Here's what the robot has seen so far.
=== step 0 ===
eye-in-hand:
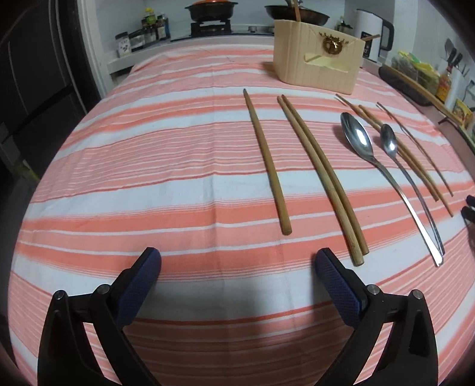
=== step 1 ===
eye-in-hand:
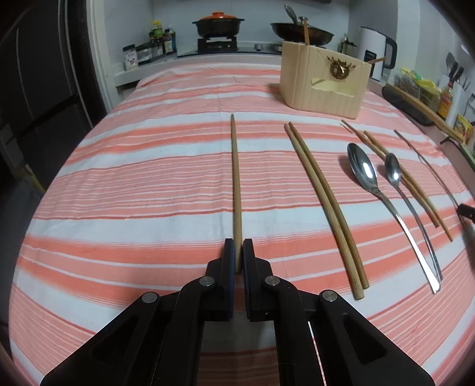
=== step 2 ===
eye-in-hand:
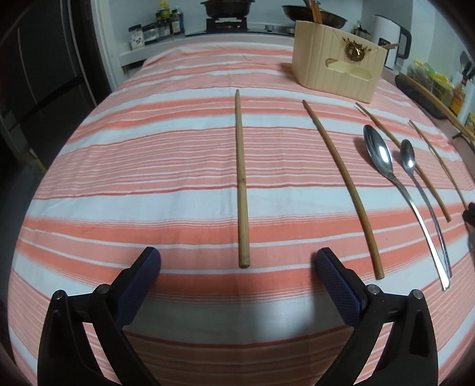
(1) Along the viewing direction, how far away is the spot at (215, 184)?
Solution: 14.0 centimetres
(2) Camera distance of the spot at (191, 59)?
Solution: 39.0 centimetres
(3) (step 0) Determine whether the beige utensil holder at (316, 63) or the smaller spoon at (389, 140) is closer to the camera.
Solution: the smaller spoon
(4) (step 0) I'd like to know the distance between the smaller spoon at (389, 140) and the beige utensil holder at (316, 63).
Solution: 18.2 centimetres
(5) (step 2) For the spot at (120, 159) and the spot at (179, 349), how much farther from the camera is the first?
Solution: 9.1 centimetres
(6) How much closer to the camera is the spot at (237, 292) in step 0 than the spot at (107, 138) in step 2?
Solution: 9.3 centimetres
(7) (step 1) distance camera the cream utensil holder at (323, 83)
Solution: 25.1 centimetres
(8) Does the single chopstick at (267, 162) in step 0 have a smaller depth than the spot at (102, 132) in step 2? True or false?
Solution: true
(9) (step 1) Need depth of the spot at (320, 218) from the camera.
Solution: 14.6 centimetres
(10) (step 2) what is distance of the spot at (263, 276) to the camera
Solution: 10.0 centimetres
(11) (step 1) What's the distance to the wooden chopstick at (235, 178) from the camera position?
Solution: 17.5 centimetres
